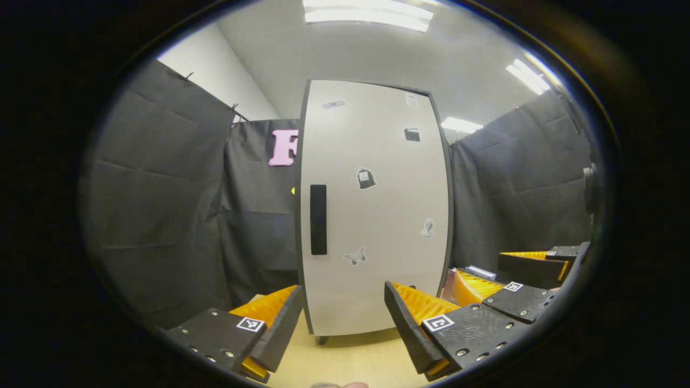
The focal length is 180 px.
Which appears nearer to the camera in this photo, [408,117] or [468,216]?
[408,117]

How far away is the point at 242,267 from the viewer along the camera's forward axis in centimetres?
86.2

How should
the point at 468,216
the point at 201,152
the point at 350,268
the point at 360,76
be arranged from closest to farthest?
the point at 350,268, the point at 201,152, the point at 468,216, the point at 360,76

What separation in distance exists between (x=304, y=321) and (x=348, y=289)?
1.570 feet

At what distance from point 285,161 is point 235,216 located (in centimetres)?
52.5

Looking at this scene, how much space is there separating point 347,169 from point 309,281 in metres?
0.301

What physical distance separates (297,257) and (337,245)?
0.310 ft

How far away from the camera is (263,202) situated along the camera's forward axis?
3.200ft

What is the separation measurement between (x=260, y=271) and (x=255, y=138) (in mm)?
1049

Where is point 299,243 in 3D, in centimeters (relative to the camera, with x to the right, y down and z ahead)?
(-9.6, 11.7, 35.5)

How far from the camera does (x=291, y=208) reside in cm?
101.7

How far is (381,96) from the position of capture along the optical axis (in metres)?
0.400

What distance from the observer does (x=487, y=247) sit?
2.574ft

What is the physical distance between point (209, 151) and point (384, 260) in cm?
116.6

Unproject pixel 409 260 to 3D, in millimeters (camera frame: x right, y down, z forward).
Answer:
(157, 175, 366)

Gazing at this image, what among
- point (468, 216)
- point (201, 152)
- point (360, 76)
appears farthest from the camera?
point (360, 76)

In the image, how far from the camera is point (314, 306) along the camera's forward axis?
0.342 metres

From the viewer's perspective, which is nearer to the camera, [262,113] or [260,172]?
[260,172]

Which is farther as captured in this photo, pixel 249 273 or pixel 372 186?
pixel 249 273

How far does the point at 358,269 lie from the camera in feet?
1.168

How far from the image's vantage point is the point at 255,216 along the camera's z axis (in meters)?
0.934

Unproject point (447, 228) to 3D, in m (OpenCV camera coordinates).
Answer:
(0.267, 0.095, 0.380)

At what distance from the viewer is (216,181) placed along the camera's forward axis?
34.46 inches
